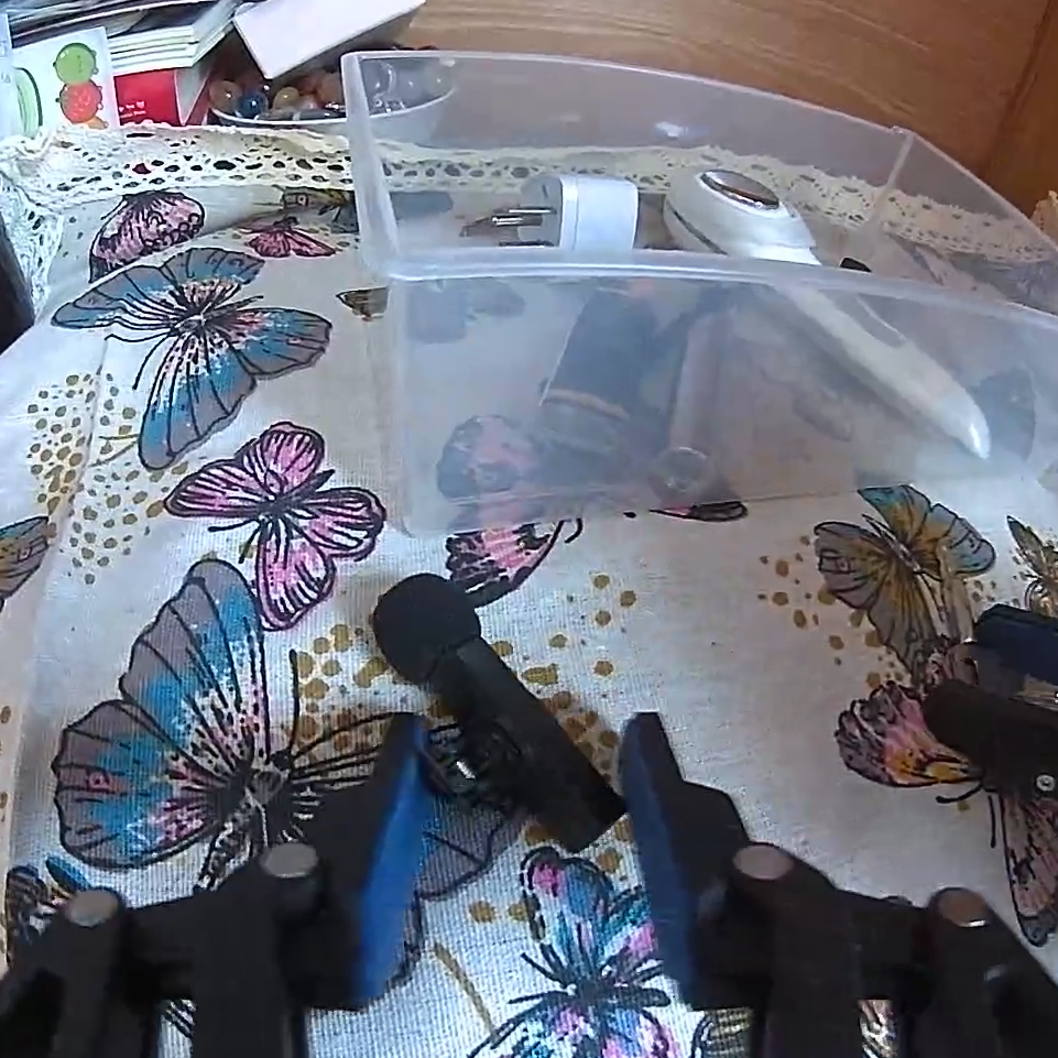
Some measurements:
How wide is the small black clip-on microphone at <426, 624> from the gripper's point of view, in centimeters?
1.5cm
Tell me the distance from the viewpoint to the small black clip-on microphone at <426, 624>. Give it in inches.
5.1in
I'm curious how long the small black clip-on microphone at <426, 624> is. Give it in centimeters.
6.3cm
